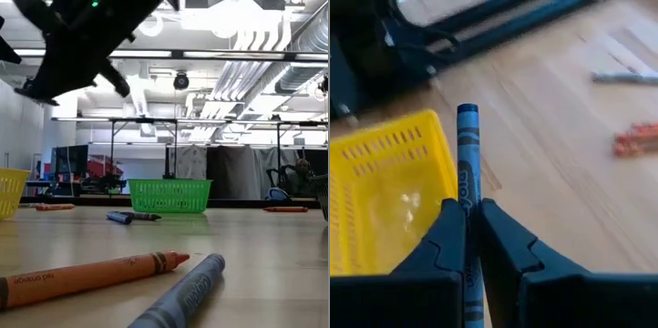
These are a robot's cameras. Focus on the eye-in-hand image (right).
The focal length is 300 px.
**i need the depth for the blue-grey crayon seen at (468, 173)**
That's 10.3 centimeters.

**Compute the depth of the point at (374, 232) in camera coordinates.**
I'd say 25.9 centimeters.

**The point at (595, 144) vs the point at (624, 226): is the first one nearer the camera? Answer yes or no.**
no

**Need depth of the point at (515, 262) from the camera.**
Close to 6.5 centimeters.

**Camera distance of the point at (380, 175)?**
I'd estimate 28.4 centimeters.

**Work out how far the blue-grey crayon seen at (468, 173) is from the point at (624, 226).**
Roughly 20.2 centimeters.

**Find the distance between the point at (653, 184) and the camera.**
Its depth is about 28.0 centimeters.

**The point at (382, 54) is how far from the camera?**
29.4 centimeters or so.

